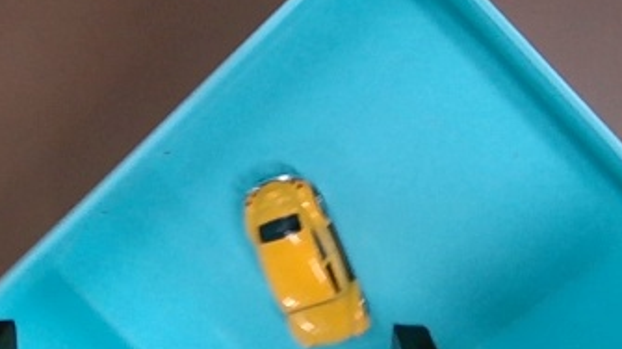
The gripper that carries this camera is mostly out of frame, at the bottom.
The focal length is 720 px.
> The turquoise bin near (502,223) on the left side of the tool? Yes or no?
No.
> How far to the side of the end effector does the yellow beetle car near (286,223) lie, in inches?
Right 1.2 in.
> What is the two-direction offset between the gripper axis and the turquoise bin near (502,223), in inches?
Right 6.1 in / down 1.9 in.
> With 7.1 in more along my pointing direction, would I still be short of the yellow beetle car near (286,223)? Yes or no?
Yes.
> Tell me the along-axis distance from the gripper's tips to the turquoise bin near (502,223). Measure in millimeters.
245 mm.
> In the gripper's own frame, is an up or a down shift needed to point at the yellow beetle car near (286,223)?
Down.
